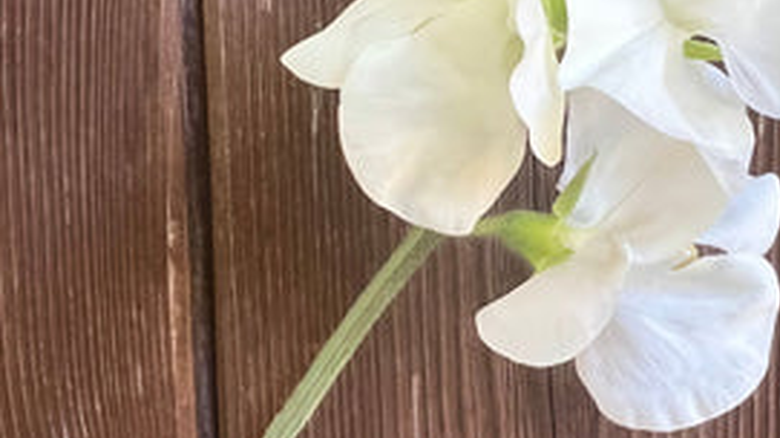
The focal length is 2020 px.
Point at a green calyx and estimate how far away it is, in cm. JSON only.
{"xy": [531, 237], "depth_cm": 25.1}
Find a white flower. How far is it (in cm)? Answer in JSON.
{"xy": [473, 4], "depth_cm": 24.3}
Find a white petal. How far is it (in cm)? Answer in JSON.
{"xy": [640, 47], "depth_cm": 24.0}
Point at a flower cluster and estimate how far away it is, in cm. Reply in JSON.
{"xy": [611, 76], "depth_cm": 23.8}
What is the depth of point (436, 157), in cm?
24.3
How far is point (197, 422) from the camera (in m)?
0.286
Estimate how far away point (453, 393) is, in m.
0.286
